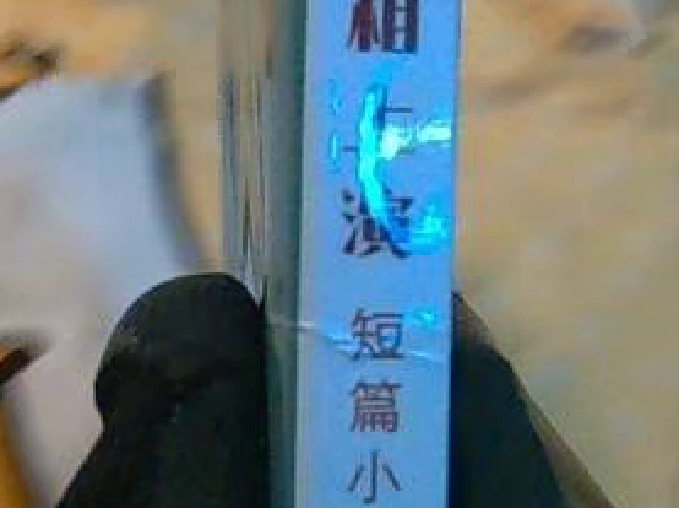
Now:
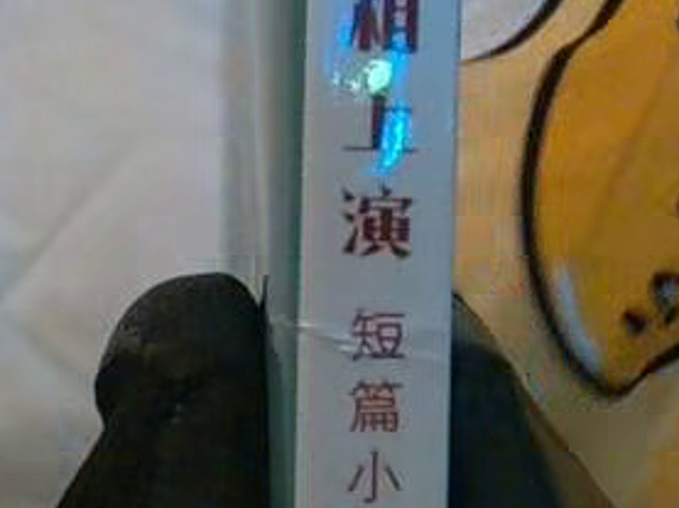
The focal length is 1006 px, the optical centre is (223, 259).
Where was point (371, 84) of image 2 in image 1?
moved
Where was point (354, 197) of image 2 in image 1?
moved
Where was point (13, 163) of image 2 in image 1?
out of view
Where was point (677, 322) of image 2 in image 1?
out of view
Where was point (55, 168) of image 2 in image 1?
out of view
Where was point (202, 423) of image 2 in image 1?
on the gripper
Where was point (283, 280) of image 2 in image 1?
on the gripper
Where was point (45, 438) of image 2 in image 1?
out of view
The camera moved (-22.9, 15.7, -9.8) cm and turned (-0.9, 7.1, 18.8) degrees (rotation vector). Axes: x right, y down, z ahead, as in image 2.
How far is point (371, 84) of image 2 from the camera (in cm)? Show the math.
Match in image 1: it moved, so can't triangulate
Depth by eye ≈ 6.2 cm
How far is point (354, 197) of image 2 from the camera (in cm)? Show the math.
Match in image 1: it moved, so can't triangulate
Depth by eye ≈ 6.1 cm
